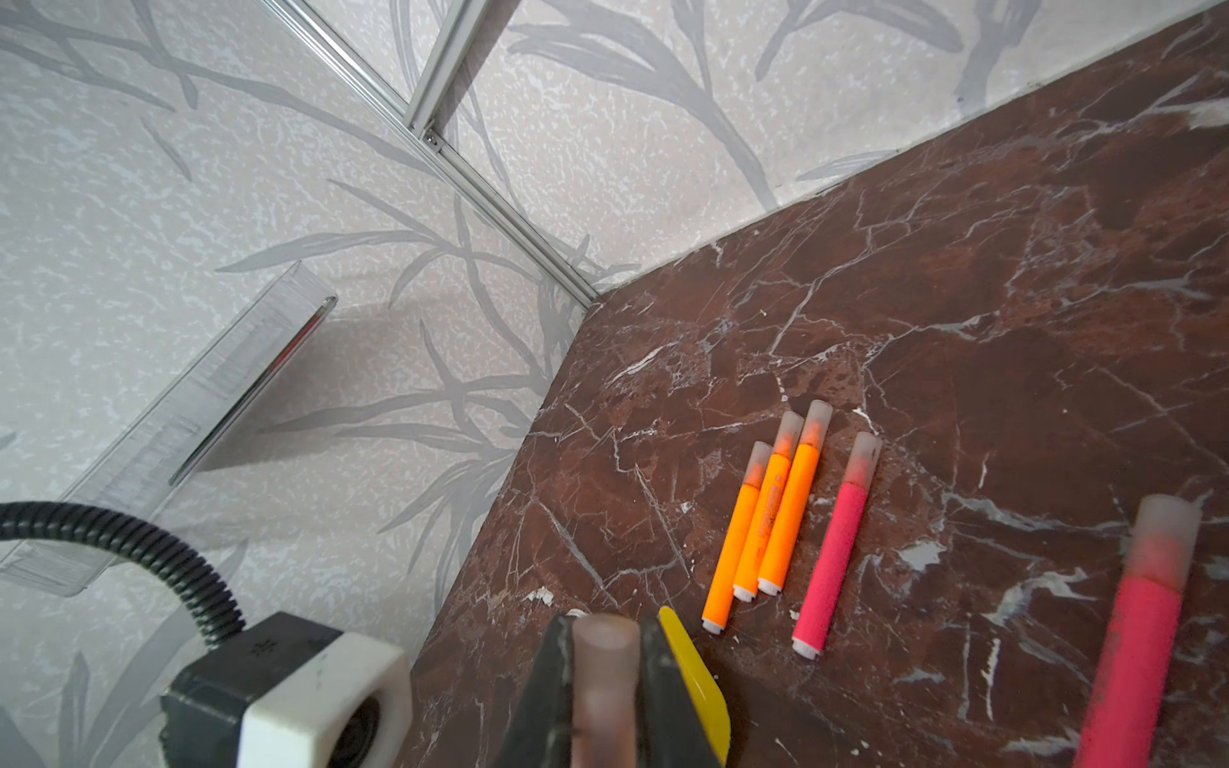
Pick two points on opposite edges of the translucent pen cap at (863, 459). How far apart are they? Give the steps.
Physical span ≈ 3.2 cm
Endpoints: (855, 484), (871, 435)
Apparent span = sqrt((871 - 855)^2 + (484 - 435)^2) = 52 px
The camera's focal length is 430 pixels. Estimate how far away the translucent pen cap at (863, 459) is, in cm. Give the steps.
Depth = focal length * physical span / apparent span = 430 * 3.2 / 52 = 26.5 cm
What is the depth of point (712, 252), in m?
0.581
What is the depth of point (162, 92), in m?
0.527
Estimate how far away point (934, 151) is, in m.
0.390
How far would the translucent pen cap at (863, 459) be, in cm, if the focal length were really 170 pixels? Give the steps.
Depth = focal length * physical span / apparent span = 170 * 3.2 / 52 = 10.5 cm
